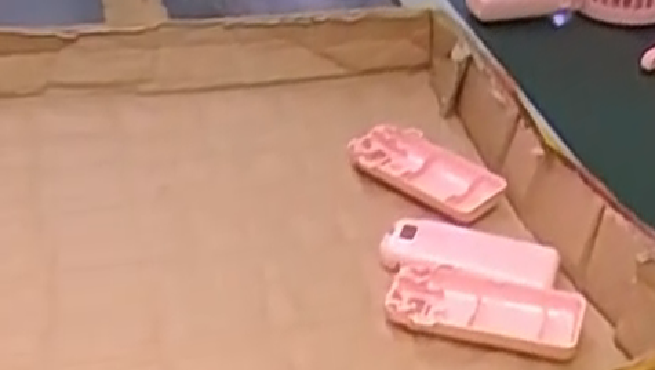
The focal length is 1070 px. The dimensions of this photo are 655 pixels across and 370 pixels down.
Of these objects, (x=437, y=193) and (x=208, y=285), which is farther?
(x=437, y=193)

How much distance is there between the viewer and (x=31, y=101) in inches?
26.24

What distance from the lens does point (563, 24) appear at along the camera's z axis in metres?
0.899

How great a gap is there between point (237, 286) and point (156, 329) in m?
0.056

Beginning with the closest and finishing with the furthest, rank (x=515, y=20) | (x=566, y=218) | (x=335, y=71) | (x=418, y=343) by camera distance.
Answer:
1. (x=418, y=343)
2. (x=566, y=218)
3. (x=335, y=71)
4. (x=515, y=20)

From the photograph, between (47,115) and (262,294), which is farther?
(47,115)

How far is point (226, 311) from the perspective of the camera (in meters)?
0.548

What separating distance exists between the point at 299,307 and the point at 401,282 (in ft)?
0.177

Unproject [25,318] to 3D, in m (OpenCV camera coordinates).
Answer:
(-0.150, 0.066, 0.531)

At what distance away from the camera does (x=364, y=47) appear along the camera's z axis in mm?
718

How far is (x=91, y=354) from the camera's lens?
0.509 m

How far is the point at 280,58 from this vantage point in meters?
0.713

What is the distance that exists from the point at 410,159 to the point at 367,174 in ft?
0.105

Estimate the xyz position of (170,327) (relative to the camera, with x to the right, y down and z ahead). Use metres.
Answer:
(-0.077, 0.070, 0.528)

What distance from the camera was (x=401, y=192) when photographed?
25.19 inches

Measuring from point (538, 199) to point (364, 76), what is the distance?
0.163m

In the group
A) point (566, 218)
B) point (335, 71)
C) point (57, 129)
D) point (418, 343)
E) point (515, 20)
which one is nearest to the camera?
point (418, 343)

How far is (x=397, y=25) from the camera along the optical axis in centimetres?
71.4

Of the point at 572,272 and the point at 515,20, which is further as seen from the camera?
the point at 515,20

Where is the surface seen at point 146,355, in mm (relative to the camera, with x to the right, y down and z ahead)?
(-85, 80, 508)

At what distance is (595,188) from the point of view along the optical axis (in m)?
0.567

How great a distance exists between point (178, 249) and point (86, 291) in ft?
0.198

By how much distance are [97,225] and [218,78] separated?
0.140 meters
